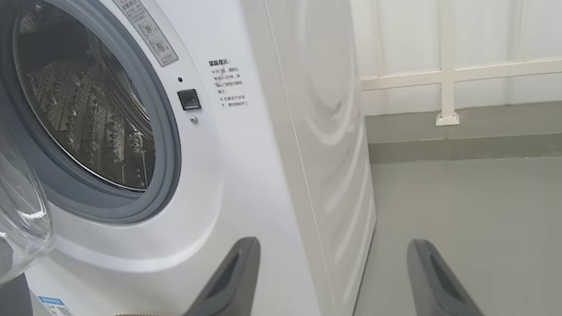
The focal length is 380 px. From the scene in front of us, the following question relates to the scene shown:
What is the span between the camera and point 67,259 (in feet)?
2.084

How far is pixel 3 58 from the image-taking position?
59.1 cm

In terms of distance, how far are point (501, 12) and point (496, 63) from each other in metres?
0.139

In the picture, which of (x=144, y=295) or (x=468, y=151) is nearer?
(x=144, y=295)

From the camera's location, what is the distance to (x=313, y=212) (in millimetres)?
484

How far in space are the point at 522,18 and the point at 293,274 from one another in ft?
3.297

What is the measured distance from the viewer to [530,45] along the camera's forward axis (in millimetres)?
1073

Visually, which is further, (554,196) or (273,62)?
(554,196)

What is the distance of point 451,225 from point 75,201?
763 millimetres

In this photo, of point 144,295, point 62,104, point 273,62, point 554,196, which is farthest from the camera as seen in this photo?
point 554,196

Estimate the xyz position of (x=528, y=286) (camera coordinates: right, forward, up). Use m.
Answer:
(0.459, 0.624, -0.235)

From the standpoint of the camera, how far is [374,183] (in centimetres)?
111.6

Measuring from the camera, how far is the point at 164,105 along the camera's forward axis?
0.452 meters

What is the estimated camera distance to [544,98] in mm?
1204

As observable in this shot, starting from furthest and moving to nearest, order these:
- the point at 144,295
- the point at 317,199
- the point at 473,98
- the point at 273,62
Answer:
the point at 473,98 → the point at 144,295 → the point at 317,199 → the point at 273,62

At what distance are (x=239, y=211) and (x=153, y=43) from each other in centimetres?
19.9

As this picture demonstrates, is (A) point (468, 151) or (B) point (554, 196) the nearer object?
(B) point (554, 196)

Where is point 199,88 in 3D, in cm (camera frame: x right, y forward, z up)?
(-8.5, 42.5, 7.1)

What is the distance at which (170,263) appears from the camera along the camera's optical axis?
555 mm

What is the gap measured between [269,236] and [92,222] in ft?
1.019

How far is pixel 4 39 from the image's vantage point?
57.9 cm

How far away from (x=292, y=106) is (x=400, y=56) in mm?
912

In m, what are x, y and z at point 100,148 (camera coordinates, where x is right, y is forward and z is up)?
(-0.306, 0.683, 0.014)
